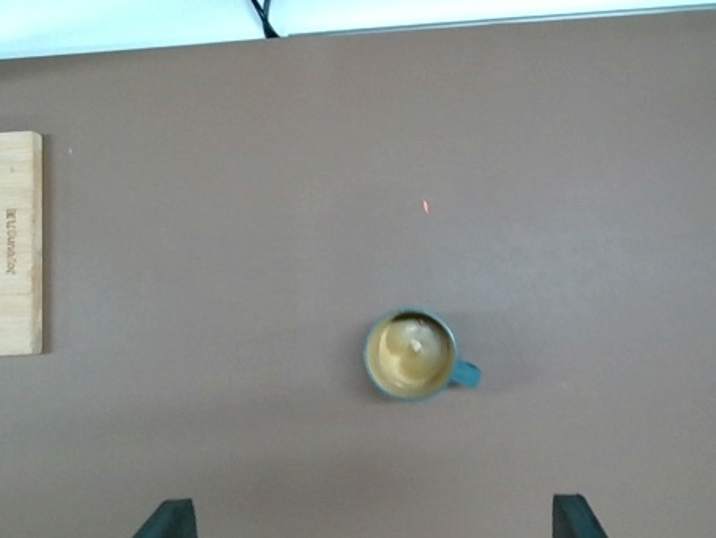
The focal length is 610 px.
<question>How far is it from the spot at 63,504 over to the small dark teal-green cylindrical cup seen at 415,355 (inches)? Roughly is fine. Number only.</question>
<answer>16</answer>
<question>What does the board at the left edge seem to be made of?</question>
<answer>Light-coloured wood</answer>
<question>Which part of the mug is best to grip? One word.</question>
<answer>Handle</answer>
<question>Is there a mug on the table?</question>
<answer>Yes, there is a mug on the table.</answer>
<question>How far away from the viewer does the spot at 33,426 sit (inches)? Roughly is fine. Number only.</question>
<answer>26</answer>
